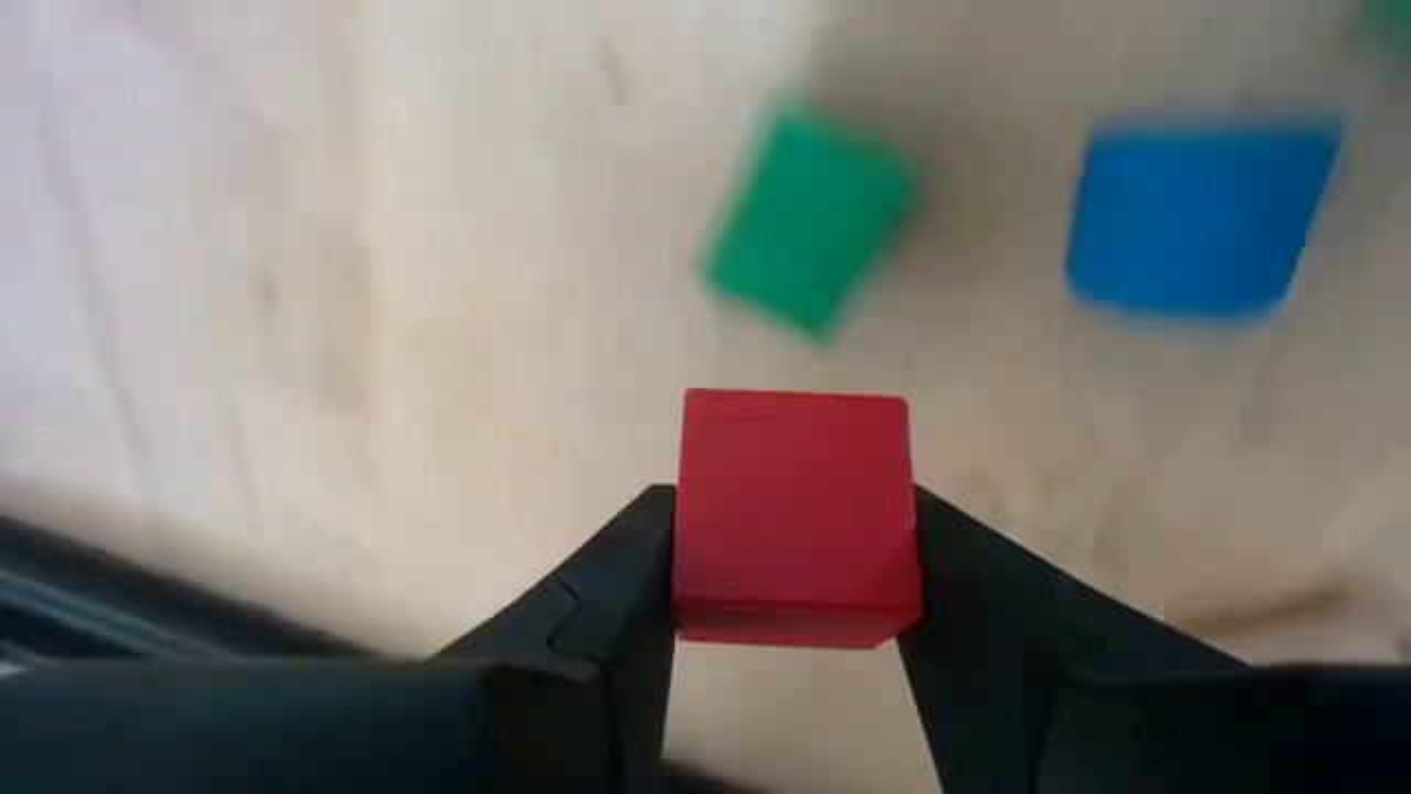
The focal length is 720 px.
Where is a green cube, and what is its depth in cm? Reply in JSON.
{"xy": [825, 201], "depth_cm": 12.7}
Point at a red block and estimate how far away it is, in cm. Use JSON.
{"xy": [796, 570], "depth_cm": 8.6}
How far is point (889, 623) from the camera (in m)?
0.087
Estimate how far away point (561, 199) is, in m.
0.160
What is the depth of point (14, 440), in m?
0.254
